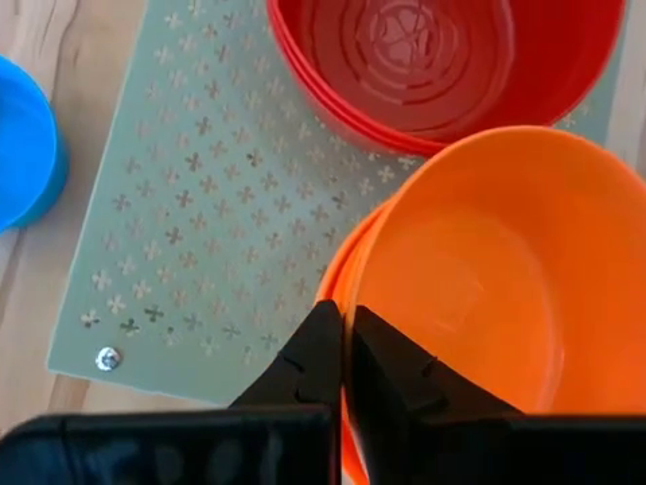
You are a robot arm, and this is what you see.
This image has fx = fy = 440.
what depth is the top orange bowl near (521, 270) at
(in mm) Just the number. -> 156
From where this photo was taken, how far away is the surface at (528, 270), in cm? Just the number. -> 15.6
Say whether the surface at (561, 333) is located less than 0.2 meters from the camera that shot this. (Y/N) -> Y
